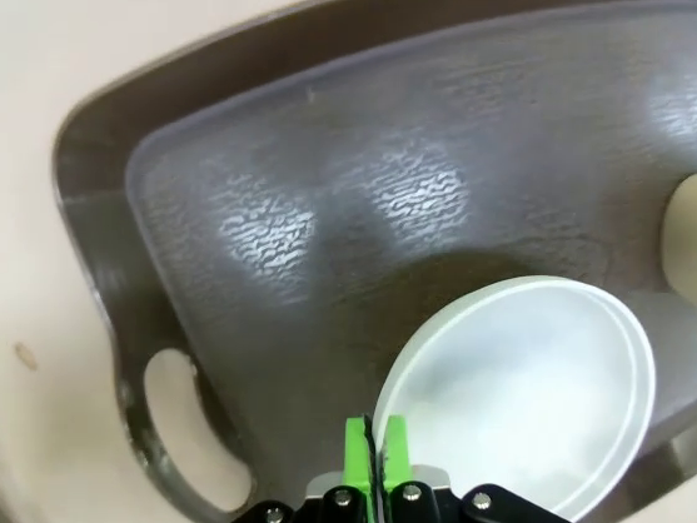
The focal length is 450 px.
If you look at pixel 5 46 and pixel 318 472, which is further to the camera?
pixel 318 472

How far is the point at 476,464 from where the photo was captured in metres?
0.168

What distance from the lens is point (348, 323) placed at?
0.594 ft

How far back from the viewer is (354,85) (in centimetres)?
16.1

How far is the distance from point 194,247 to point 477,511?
0.130 meters

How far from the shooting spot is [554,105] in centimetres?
17.8

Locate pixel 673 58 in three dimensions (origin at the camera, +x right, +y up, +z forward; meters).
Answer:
(0.170, 0.109, 0.178)

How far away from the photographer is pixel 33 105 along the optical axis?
0.138m

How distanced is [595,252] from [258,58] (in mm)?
168

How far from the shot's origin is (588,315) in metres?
0.155

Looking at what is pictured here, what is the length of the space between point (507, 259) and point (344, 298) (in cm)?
7.1

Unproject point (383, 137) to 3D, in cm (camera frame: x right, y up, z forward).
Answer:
(1.3, 4.7, 16.7)

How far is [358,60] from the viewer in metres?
0.159

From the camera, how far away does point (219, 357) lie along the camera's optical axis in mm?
174

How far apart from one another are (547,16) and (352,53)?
0.290 feet

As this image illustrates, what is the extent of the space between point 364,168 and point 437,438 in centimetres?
10.7

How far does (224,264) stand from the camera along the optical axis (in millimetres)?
167

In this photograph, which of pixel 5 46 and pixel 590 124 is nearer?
pixel 5 46

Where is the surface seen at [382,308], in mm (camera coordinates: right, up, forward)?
(14, -19, 182)
